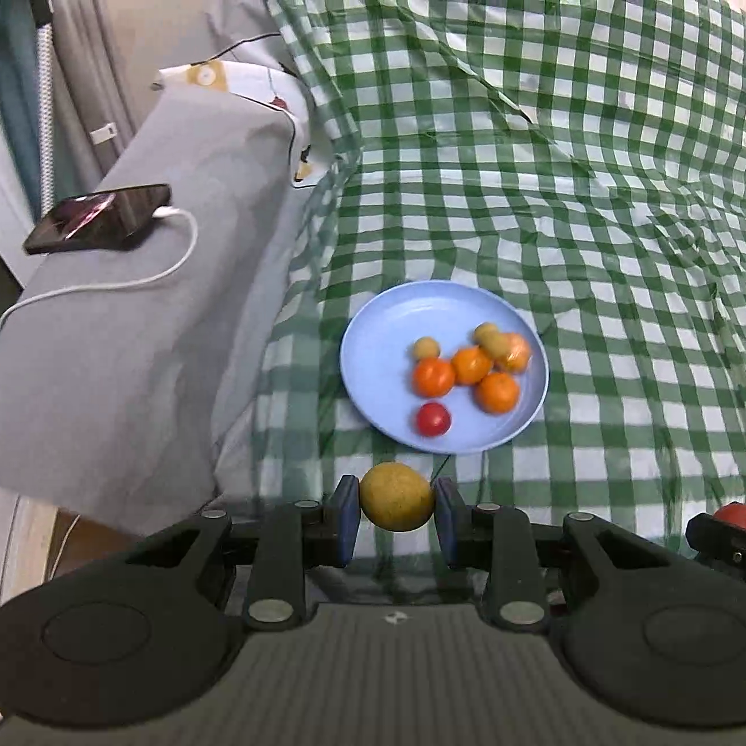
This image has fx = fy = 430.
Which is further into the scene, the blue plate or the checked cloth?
The checked cloth
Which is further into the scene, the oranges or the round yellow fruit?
The oranges
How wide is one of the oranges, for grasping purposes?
3.7 centimeters
